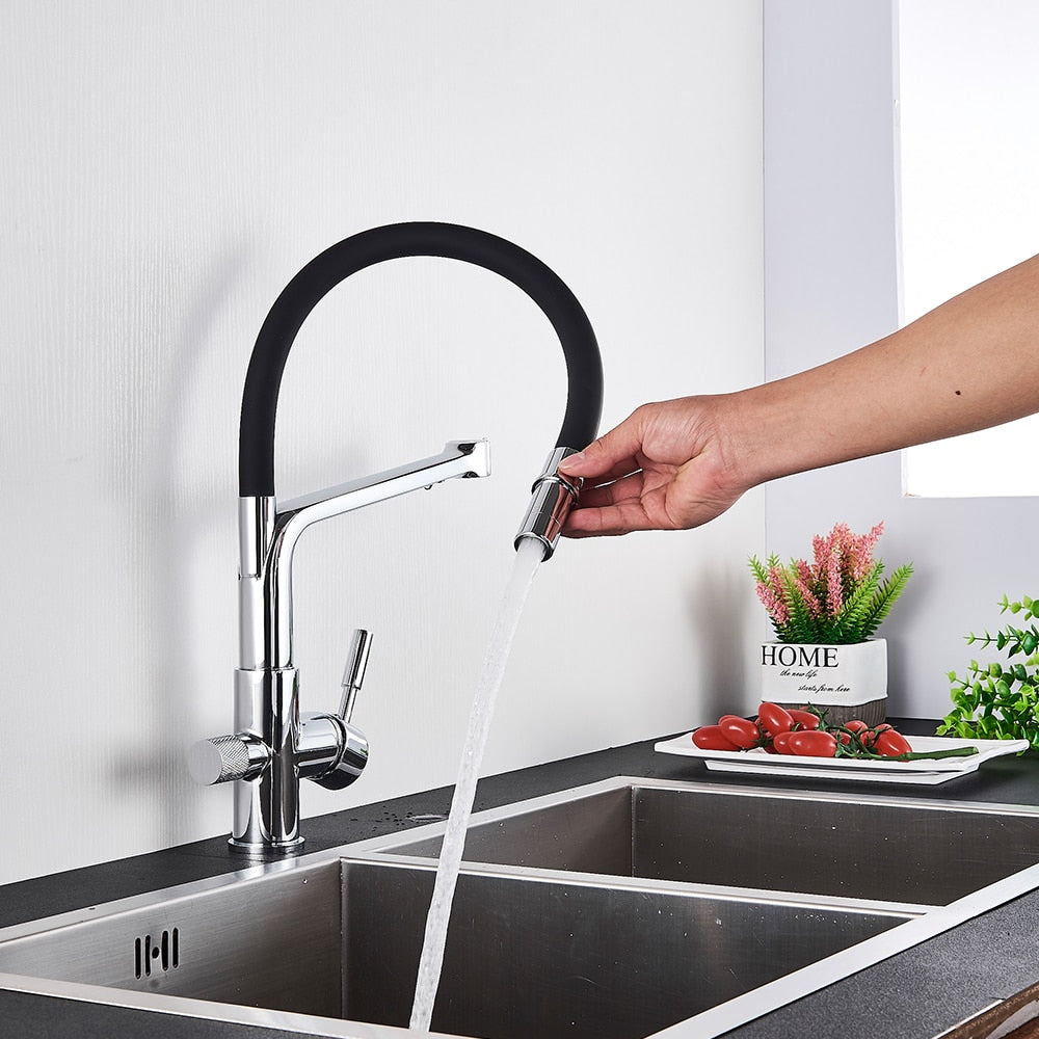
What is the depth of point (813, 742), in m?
2.371
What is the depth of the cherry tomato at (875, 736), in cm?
238.4
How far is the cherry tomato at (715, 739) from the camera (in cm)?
241.1
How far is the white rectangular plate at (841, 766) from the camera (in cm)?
233.6
